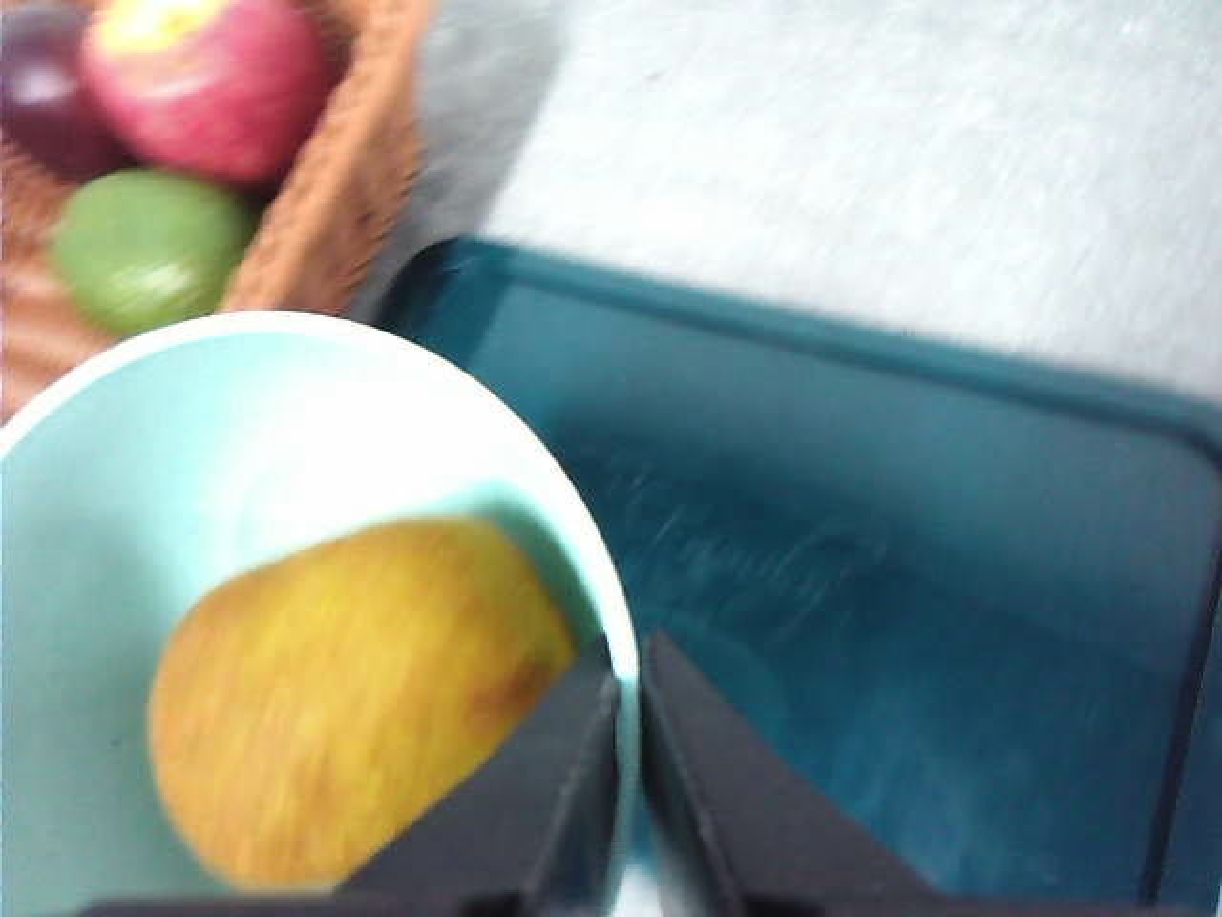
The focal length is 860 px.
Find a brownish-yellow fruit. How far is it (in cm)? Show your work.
Pixel: (350, 677)
Endpoints: (173, 821), (510, 542)
Apparent span = √((510 - 173)² + (821 - 542)²) = 438 px
True span ≈ 6.8 cm
Distance from the camera = focal length · true span / apparent span = 860 · 6.8 / 438 = 13.4 cm
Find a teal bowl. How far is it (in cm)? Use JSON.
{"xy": [218, 444], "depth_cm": 15.5}
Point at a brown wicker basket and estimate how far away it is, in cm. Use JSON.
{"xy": [329, 218], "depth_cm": 25.6}
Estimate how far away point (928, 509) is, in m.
0.23
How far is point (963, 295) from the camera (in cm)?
25.3
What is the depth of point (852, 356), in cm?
25.2
